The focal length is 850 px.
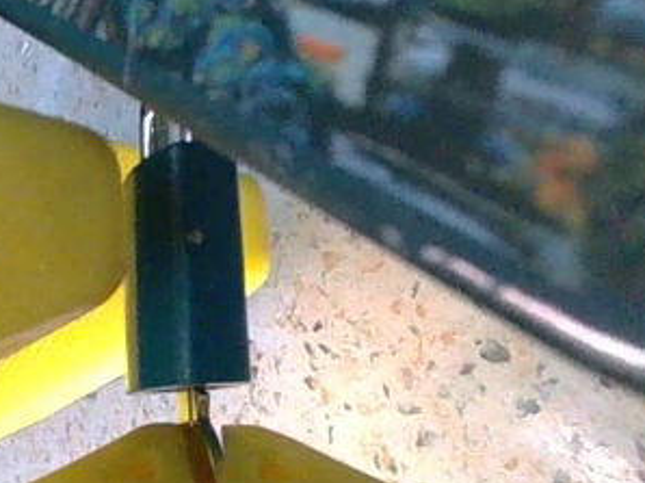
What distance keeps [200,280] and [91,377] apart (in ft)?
0.16

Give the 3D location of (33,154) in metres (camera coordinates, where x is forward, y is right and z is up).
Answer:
(0.067, -0.024, 0.007)

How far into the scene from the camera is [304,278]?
5.94 inches

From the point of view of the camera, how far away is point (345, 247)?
14.3 cm

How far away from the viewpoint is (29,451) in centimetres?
23.9

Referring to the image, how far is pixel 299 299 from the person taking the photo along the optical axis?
0.497 feet

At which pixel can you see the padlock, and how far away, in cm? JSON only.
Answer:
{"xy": [189, 269], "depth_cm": 8.2}

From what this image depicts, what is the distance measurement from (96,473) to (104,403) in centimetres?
13.1

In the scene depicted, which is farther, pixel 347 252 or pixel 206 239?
pixel 347 252

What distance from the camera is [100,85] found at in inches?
8.12

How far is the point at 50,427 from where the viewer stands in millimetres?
228

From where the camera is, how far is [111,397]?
0.20 m

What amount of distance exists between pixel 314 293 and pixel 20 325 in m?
0.09

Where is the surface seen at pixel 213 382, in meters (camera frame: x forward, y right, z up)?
(0.083, -0.011, -0.013)

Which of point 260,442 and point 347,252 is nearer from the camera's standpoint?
point 260,442

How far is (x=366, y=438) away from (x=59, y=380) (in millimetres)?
50

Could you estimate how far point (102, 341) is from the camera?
120mm

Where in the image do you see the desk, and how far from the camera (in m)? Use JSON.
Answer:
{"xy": [472, 410], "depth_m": 0.125}
